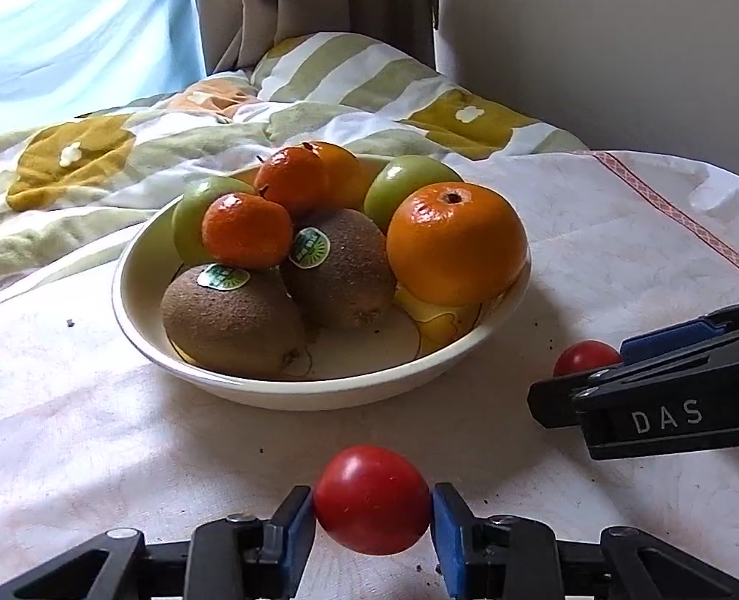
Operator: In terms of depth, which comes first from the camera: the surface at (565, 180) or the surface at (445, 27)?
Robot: surface at (565, 180)
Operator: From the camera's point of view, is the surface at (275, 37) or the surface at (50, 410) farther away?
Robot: surface at (275, 37)
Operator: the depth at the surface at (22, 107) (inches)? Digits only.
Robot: 46
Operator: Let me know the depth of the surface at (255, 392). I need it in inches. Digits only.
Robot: 7
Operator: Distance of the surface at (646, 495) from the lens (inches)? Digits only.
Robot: 7
